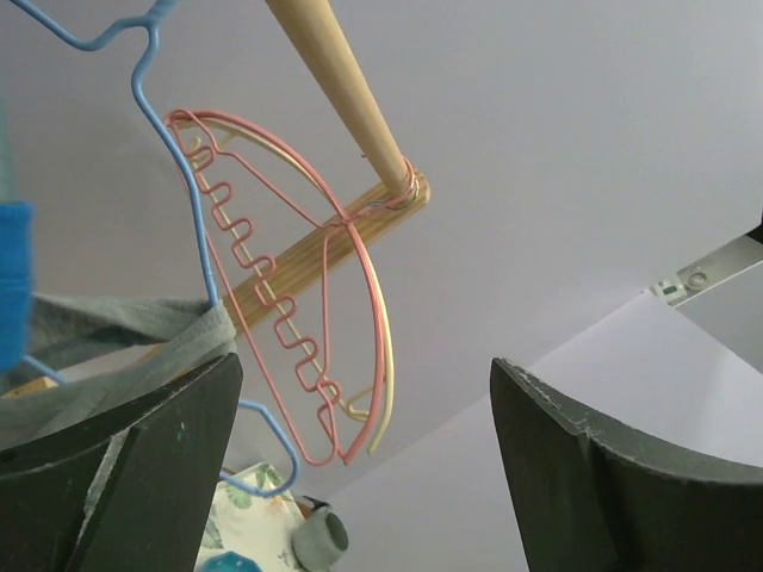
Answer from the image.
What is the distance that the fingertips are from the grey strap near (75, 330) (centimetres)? 16.4 cm
